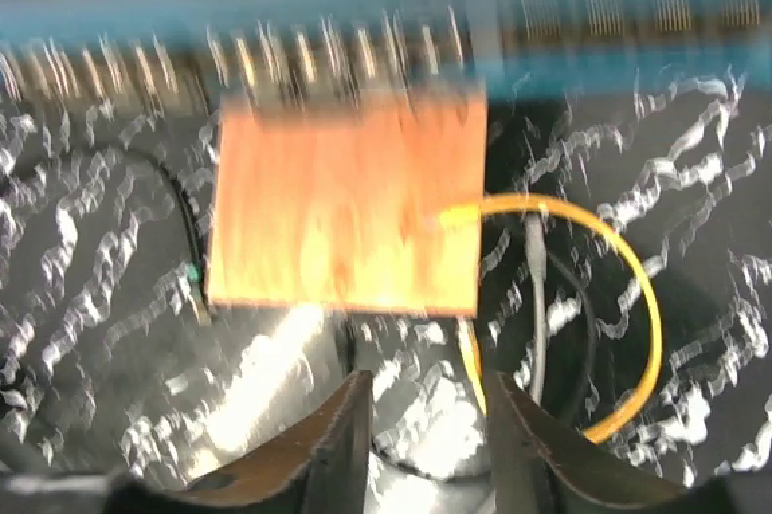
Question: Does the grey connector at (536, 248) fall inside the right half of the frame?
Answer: yes

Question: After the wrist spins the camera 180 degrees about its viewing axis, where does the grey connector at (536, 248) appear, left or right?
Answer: left

